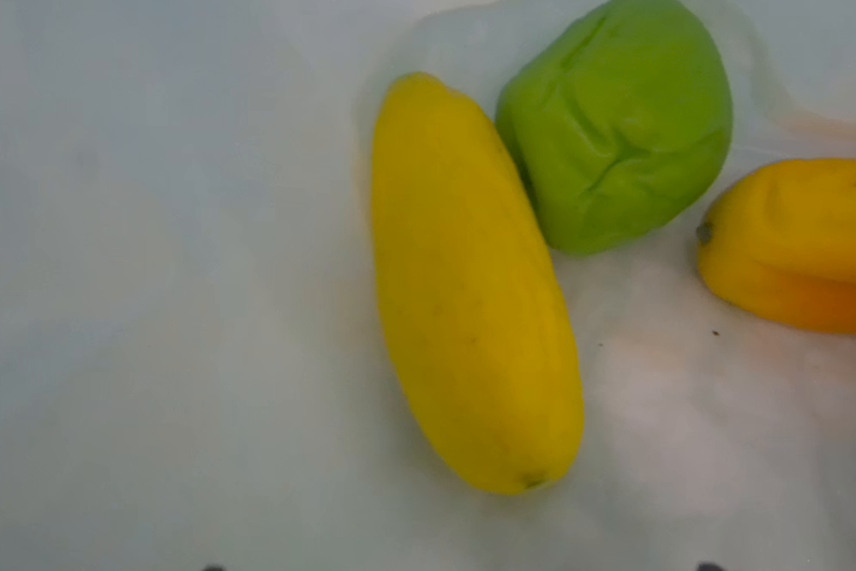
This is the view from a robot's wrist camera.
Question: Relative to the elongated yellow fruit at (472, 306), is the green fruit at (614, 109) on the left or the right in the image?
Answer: Right.

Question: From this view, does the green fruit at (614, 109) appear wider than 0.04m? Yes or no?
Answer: Yes.

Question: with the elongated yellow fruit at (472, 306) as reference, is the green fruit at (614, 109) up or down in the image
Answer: Up.

